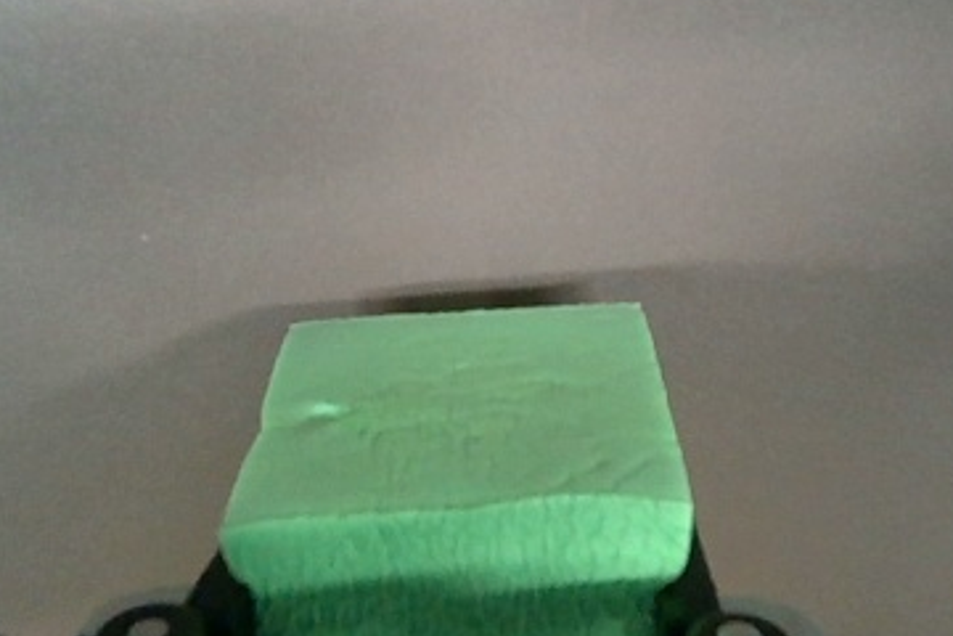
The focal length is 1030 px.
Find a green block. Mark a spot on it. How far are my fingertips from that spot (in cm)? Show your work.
Where the fingertips would meet: pixel (470, 574), depth ≈ 16.4 cm
Green block: pixel (459, 526), depth ≈ 13.0 cm
Ahead = object depth - fingertip depth = 13.0 - 16.4 = -3.4 cm
Right of the fingertips ≈ 0.1 cm
Down from the fingertips ≈ -1.9 cm
Total distance = sqrt(ahead^2 + right^2 + down^2) = sqrt((-3.4)^2 + 0.1^2 + (-1.9)^2) = 3.9 cm
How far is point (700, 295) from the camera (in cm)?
20.2
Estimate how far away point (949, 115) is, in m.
0.197
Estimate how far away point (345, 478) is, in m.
0.137
